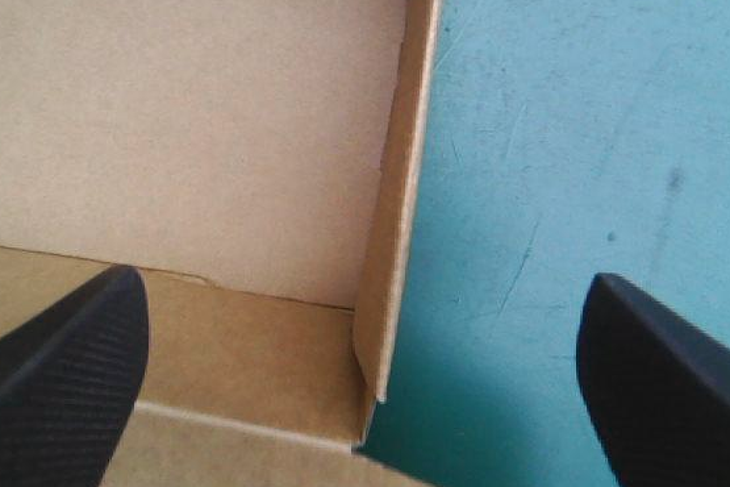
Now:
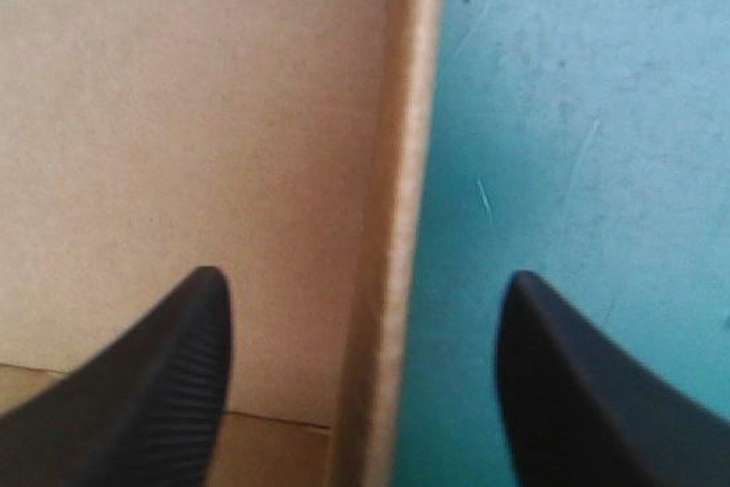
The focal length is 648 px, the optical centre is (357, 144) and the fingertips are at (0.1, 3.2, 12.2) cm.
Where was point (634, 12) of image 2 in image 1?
[544, 41]
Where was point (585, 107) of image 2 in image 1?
[517, 96]
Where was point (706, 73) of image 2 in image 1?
[587, 78]
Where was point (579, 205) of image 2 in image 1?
[515, 159]
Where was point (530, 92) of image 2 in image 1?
[485, 86]
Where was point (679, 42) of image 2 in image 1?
[570, 60]
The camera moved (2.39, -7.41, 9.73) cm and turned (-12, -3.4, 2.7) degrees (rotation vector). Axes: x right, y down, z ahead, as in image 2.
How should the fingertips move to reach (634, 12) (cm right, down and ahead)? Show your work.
Same point in image 1: (544, 41)
Lens distortion: small
Without the rotation = (544, 41) rotated by (12, 3.4, -2.7) degrees = (590, -119)
Parallax in y = -119 - 12 = -131 px
Pixels from centre = -119 - 144 = -263 px
Depth = (focal length * move down - pixels from centre * move ahead) / parallax = (648 * (-7.41) - (-263) * 9.73) / (-131) = (-4801.68 - (-2558.99)) / (-131) = -2242.69 / (-131) = 17.1 cm
Right of the camera = (x - centre x) * depth / focal length = (634 - 357) * 17.1 / 648 = 7.3 cm
Down from the camera = (y - centre y) * depth / focal length = (12 - 144) * 17.1 / 648 = -3.5 cm
Offset = (right, down, depth) - fingertips = (7.3, -3.5, 17.1) - (0.1, 3.2, 12.2) = (7.2, -6.7, 4.9) cm
Is that point where the fingertips would close? no
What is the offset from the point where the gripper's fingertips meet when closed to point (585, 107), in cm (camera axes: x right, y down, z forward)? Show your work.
Same point in image 1: (517, 96)
Lens distortion: small
Without the rotation = (517, 96) rotated by (12, 3.4, -2.7) degrees = (560, -56)
Parallax in y = -56 - 107 = -163 px
Pixels from centre = -56 - 144 = -200 px
Depth = (focal length * move down - pixels from centre * move ahead) / parallax = (648 * (-7.41) - (-200) * 9.73) / (-163) = (-4801.68 - (-1946)) / (-163) = -2855.68 / (-163) = 17.5 cm
Right of the camera = (x - centre x) * depth / focal length = (585 - 357) * 17.5 / 648 = 6.2 cm
Down from the camera = (y - centre y) * depth / focal length = (107 - 144) * 17.5 / 648 = -1.0 cm
Offset = (right, down, depth) - fingertips = (6.2, -1.0, 17.5) - (0.1, 3.2, 12.2) = (6.1, -4.2, 5.3) cm
Is that point where the fingertips would close? no
